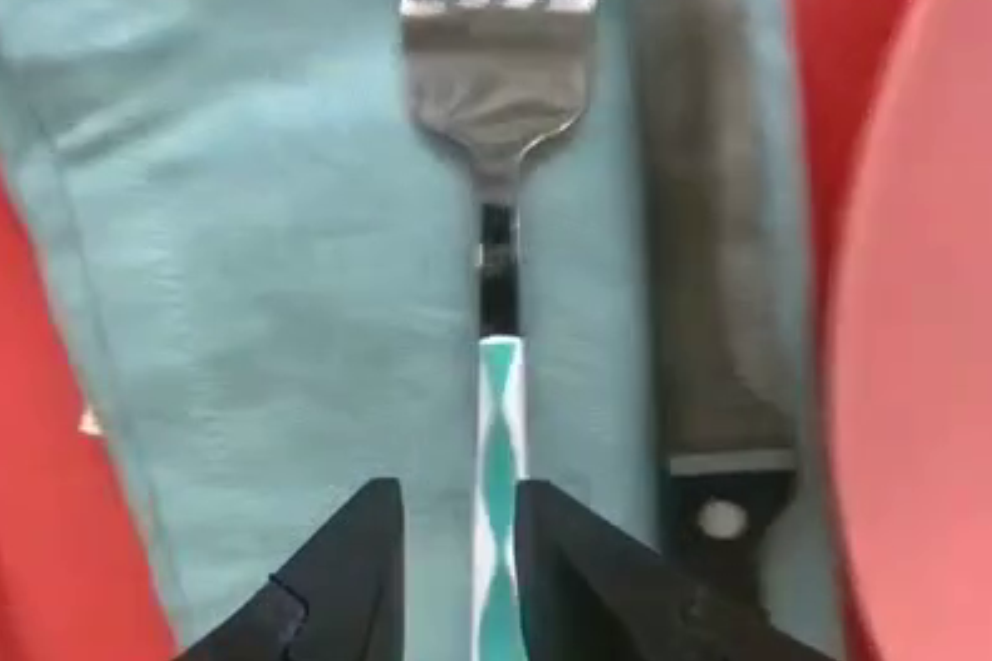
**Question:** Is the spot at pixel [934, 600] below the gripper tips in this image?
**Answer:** Yes.

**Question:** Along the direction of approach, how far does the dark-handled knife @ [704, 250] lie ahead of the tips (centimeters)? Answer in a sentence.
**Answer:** Along the gripper's pointing direction, the dark-handled knife @ [704, 250] lies ahead of the fingertips by 2.9 centimeters.

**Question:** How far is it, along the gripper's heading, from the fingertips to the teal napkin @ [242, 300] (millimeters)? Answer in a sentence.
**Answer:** In the gripper's forward direction, the gap from the tips to the teal napkin @ [242, 300] measures 38 millimeters.

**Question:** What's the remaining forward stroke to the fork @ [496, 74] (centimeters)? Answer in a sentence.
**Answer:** The forward offset of the fork @ [496, 74] from the gripper's fingertips along the gripper's pointing direction is 4.0 centimeters.

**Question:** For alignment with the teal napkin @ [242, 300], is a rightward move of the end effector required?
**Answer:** no

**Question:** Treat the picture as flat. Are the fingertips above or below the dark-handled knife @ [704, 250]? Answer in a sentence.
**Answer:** The fingertips appear below the dark-handled knife @ [704, 250] in the picture.

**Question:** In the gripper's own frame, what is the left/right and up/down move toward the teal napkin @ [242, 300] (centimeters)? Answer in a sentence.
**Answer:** To center the teal napkin @ [242, 300] on the tool axis, the gripper moves 3.6 centimeters to the left and 2.1 centimeters up.

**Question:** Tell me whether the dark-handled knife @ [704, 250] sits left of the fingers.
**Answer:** no

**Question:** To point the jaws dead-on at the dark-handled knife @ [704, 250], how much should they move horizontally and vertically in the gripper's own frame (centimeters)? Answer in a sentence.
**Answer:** The alignment correction needed for the dark-handled knife @ [704, 250] in the gripper frame is 3.8 centimeters to the right and 3.1 centimeters up.

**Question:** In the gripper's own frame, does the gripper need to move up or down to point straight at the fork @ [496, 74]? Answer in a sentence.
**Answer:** In gripper coordinates, the vertical direction toward the fork @ [496, 74] is up.

